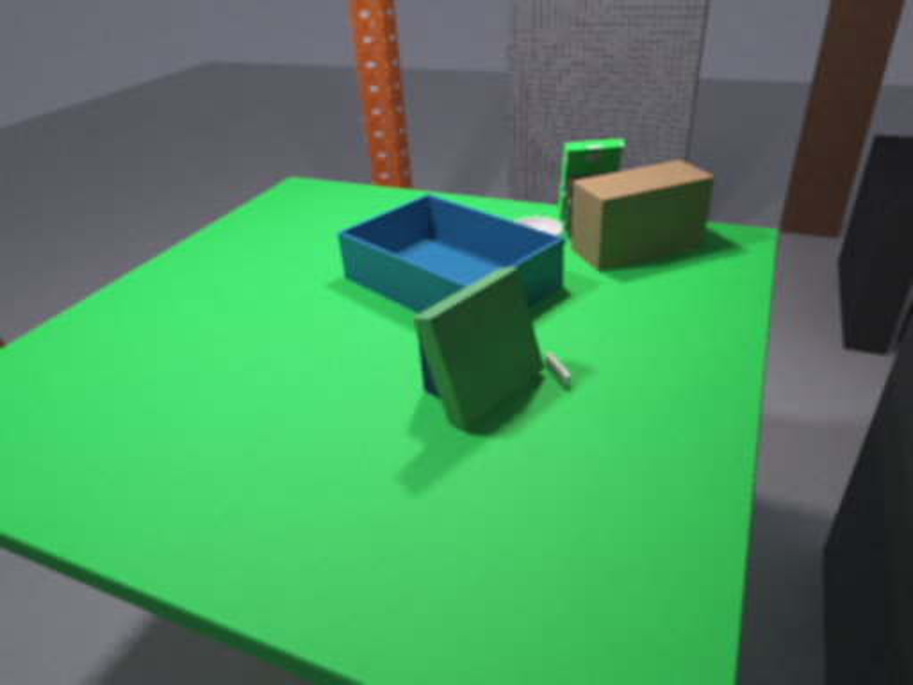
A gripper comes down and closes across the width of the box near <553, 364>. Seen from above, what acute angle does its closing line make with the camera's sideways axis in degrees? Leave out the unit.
19
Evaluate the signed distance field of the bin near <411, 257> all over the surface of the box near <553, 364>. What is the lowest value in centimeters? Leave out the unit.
9.5
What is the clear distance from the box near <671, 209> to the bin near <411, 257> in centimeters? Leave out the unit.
6.4
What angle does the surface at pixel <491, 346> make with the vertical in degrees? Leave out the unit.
19
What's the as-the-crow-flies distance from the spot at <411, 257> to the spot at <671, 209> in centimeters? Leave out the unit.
39.0
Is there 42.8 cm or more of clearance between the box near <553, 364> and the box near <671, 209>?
no
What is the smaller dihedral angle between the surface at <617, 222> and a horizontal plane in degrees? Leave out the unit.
90
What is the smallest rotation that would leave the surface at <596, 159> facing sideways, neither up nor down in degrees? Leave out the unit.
17
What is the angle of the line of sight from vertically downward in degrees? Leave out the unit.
56
